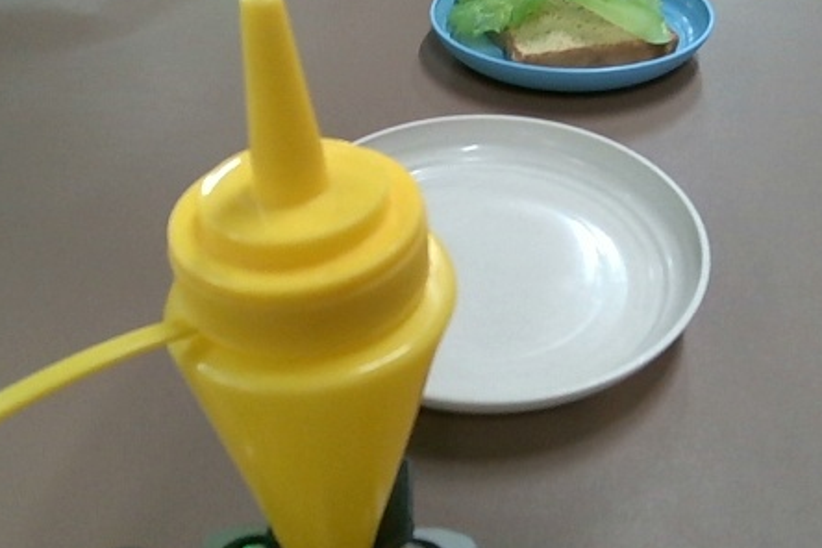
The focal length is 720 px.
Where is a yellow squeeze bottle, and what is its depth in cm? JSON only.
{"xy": [313, 289], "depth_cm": 8.9}
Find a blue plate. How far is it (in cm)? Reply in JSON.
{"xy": [687, 12], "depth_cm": 51.0}
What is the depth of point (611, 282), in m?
0.331
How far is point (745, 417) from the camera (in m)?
0.277
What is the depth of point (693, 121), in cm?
43.8
